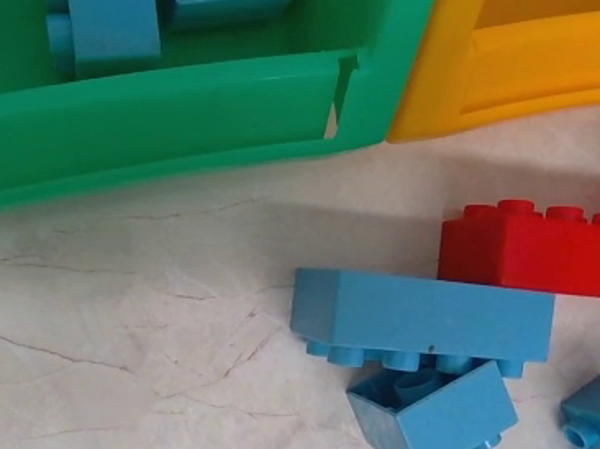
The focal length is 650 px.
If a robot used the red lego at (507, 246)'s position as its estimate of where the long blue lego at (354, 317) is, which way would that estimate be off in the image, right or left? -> Right.
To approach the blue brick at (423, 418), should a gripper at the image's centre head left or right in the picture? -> Right.
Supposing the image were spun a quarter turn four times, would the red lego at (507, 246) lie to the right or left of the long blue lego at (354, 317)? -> Right.
